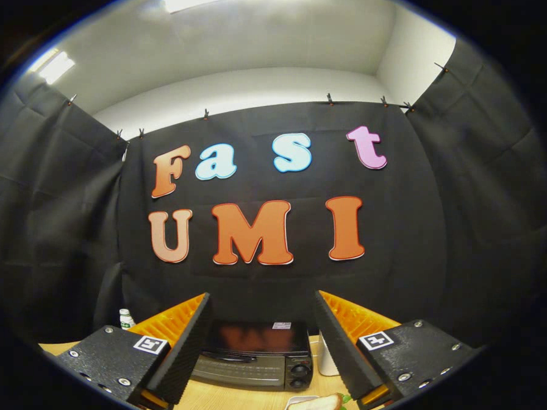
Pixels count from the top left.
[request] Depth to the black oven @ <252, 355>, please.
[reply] 11.3 inches
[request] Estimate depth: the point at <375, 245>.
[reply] 28.1 inches
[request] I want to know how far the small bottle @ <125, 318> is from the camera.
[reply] 15.2 inches
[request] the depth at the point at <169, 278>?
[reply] 30.8 inches
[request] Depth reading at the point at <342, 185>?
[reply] 31.9 inches
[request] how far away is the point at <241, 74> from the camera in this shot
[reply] 55.7 inches
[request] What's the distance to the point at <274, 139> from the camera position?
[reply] 36.7 inches
